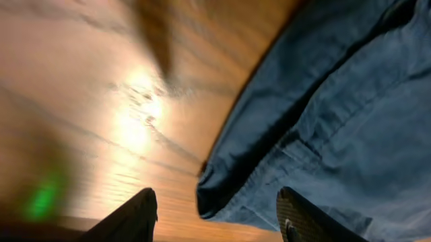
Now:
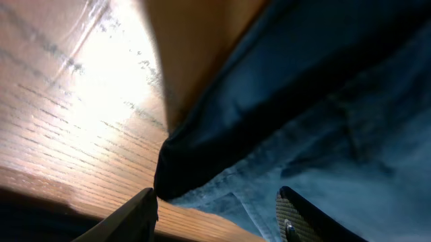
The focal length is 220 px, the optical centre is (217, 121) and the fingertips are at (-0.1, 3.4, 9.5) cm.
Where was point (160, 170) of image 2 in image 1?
[199, 202]
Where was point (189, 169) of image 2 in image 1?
[215, 197]
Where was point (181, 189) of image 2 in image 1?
[213, 212]
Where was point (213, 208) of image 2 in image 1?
[235, 219]
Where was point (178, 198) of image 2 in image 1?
[212, 217]
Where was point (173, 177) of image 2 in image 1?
[207, 204]
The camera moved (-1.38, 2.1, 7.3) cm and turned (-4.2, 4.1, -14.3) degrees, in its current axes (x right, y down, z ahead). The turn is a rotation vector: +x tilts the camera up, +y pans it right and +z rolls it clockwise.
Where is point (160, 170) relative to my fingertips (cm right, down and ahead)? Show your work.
In image 1: (199, 202)
Lens distortion: small
Without the rotation = (199, 202) rotated by (4.2, -4.1, 14.3) degrees = (166, 176)
Disparity in x = 166 - 160 = 6 px, too small to triangulate
Depth by eye ≈ 11.0 cm
Right of the camera = (x - centre x) * depth / focal length = (160 - 217) * 11.0 / 220 = -2.9 cm
Down from the camera = (y - centre y) * depth / focal length = (170 - 121) * 11.0 / 220 = 2.5 cm
Offset = (right, down, depth) - fingertips = (-2.9, 2.5, 11.0) - (-0.1, 3.4, 9.5) = (-2.8, -0.9, 1.5) cm
Between the fingers? no
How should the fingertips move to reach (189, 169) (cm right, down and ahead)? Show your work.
In image 1: (215, 197)
Lens distortion: small
Without the rotation = (215, 197) rotated by (4.2, -4.1, 14.3) degrees = (183, 175)
Disparity in x = 183 - 189 = -6 px, too small to triangulate
Depth by eye ≈ 10.8 cm
Right of the camera = (x - centre x) * depth / focal length = (189 - 217) * 10.8 / 220 = -1.4 cm
Down from the camera = (y - centre y) * depth / focal length = (169 - 121) * 10.8 / 220 = 2.4 cm
Offset = (right, down, depth) - fingertips = (-1.4, 2.4, 10.8) - (-0.1, 3.4, 9.5) = (-1.3, -1.0, 1.3) cm
Between the fingers? no
